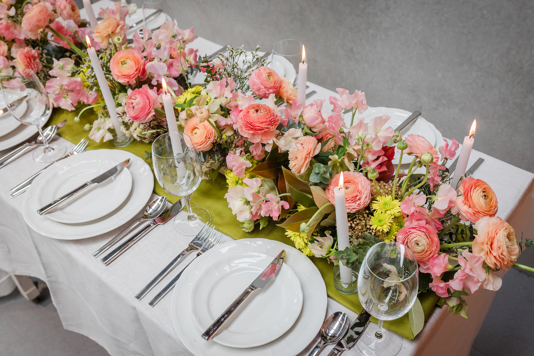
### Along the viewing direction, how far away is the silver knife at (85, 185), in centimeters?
114.1

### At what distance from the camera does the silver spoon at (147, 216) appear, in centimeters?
109.3

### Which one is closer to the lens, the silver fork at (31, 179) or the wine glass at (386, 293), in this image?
wine glass

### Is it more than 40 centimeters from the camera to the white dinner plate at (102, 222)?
yes

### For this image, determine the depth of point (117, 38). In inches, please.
48.7

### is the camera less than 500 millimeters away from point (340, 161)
no

